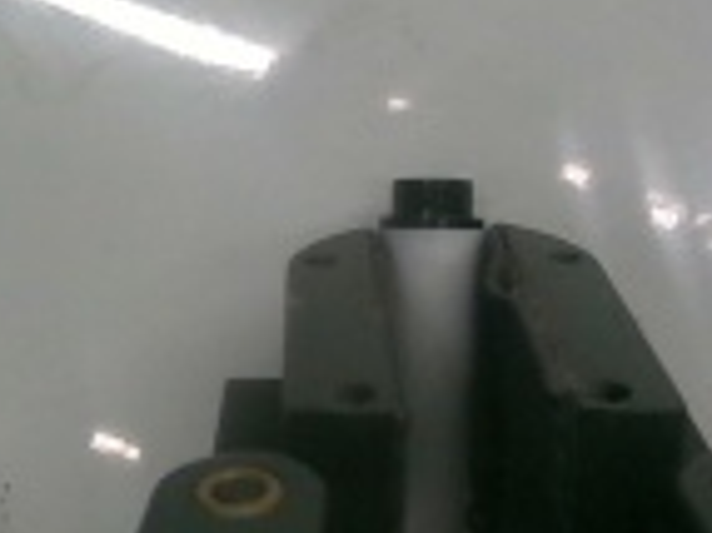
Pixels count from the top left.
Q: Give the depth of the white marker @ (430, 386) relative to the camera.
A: ~0.094 metres
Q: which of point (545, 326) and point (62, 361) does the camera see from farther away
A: point (62, 361)
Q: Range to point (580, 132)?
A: ~0.111 metres
